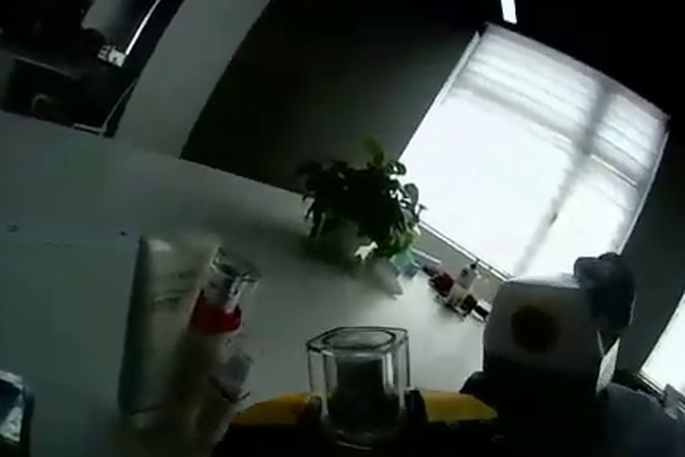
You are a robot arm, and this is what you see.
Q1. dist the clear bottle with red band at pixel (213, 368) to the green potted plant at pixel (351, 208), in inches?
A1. 28.8

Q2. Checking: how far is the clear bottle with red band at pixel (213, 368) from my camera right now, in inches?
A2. 8.5

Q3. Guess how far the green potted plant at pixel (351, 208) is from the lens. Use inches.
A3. 36.3

